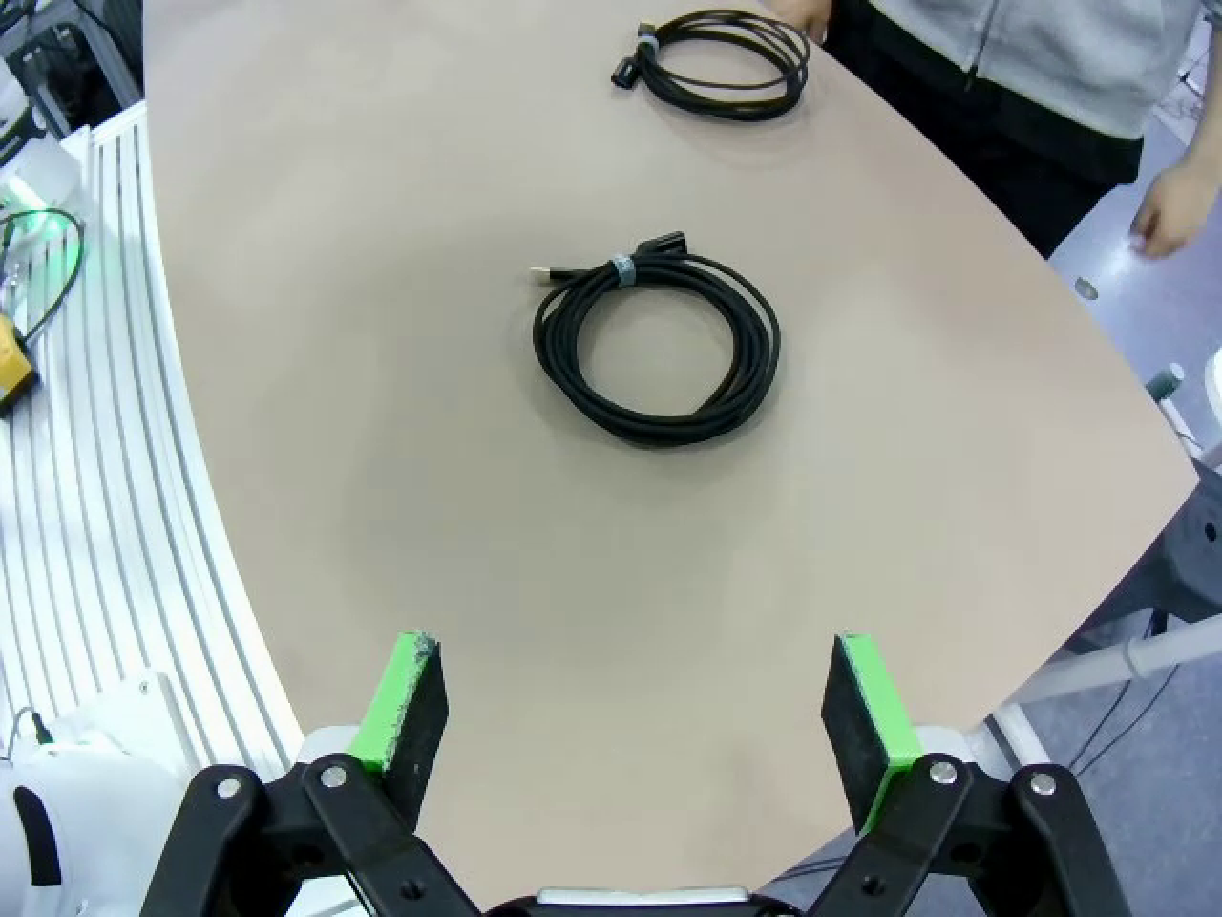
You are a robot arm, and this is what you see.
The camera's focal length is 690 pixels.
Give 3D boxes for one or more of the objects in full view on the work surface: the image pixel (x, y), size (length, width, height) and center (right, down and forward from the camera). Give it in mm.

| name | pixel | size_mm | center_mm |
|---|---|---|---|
| coiled black cable | [667, 260] | [144, 141, 16] | [30, -71, 401] |

